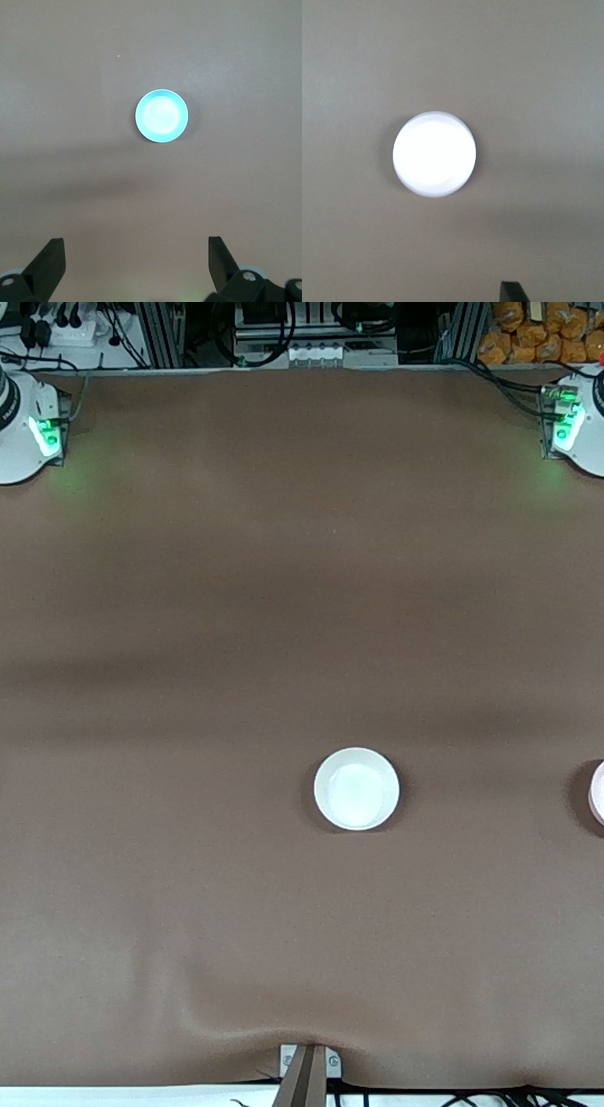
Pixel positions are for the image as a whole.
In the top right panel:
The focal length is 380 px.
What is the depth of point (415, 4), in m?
0.575
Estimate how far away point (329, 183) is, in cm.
59.9
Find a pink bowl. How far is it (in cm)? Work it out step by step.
Location: (434, 154)
Opposite edges: (392, 154), (476, 154)
Size in pixels = 476 − 392 = 84 px
Actual size ≈ 12.4 cm
Depth = focal length × actual size / size in pixels = 380 × 12.4 / 84 = 56.1 cm
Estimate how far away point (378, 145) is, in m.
0.594
